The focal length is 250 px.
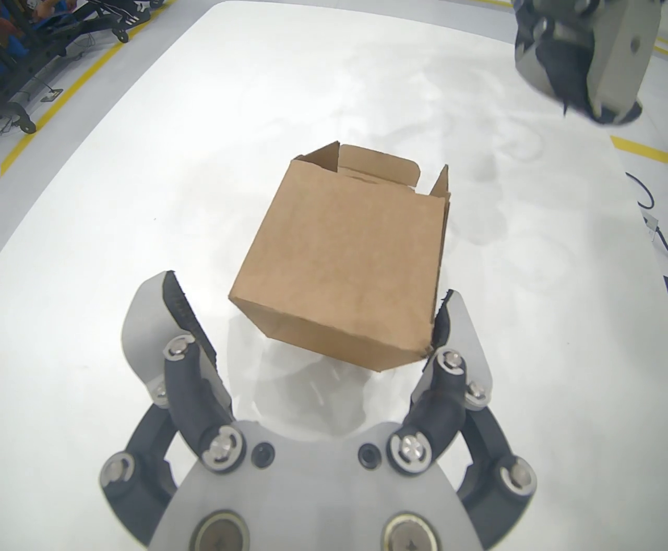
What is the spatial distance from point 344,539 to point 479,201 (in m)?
0.26

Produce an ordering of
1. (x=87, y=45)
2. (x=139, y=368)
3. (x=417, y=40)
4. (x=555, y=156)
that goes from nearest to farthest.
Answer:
(x=139, y=368)
(x=555, y=156)
(x=417, y=40)
(x=87, y=45)

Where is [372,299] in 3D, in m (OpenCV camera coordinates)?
(0.020, 0.007, 0.095)

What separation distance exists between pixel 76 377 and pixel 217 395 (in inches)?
6.32

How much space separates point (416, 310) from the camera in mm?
94

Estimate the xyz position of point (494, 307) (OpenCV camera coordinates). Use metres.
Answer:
(0.133, 0.021, 0.185)

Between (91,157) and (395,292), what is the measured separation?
327mm

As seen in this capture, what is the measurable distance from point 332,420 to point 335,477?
10.8 centimetres

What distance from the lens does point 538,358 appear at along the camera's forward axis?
17.0 cm

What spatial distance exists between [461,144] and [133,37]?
2.59 m

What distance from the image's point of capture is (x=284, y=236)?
0.350 ft

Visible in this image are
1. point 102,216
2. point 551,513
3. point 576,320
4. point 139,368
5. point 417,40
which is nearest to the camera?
point 139,368

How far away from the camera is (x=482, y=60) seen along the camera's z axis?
1.084 ft

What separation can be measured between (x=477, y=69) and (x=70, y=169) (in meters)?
0.51

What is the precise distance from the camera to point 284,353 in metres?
0.17

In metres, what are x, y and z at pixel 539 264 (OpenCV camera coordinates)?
(0.184, -0.012, 0.201)

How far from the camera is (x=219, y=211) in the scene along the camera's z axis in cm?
21.4

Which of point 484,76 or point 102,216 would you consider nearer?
point 102,216

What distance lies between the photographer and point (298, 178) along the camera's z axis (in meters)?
0.12

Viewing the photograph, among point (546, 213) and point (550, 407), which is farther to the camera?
point (546, 213)

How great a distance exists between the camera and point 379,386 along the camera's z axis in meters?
0.16

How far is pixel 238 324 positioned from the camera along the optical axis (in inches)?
6.89

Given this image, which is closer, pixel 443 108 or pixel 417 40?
pixel 443 108
